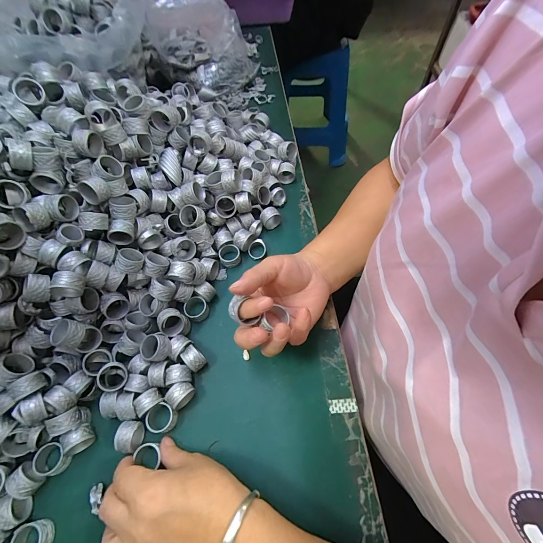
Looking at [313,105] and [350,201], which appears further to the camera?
[313,105]

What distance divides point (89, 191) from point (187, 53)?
0.337 metres

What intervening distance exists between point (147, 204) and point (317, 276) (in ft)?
0.721

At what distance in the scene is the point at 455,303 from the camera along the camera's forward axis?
0.641 ft

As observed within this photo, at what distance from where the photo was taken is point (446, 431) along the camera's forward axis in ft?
0.579

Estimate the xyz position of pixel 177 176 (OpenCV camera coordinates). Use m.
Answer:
(-0.116, -0.117, 0.357)

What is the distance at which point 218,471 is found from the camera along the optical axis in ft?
0.765

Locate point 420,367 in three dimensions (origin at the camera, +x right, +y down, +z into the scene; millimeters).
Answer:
(108, 69, 210)

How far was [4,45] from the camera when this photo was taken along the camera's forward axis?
0.379 meters

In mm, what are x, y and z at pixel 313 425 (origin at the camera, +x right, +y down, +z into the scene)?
(42, 157, 295)

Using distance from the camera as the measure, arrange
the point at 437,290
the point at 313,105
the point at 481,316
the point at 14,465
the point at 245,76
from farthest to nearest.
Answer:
the point at 313,105 → the point at 245,76 → the point at 14,465 → the point at 437,290 → the point at 481,316

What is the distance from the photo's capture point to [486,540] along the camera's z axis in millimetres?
156

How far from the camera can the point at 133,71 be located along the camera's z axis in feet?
1.401

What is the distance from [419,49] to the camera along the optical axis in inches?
60.61

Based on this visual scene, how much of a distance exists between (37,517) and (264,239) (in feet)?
1.209

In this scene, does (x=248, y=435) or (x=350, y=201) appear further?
(x=350, y=201)

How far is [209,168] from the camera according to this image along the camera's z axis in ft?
1.251

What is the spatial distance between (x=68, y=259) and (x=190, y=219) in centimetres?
14.8

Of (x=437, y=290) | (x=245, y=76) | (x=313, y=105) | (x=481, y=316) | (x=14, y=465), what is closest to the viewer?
(x=481, y=316)

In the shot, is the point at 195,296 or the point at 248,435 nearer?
the point at 248,435

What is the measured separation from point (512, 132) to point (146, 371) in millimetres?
353

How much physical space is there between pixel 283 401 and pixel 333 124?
117.5 centimetres

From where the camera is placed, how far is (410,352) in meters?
0.221
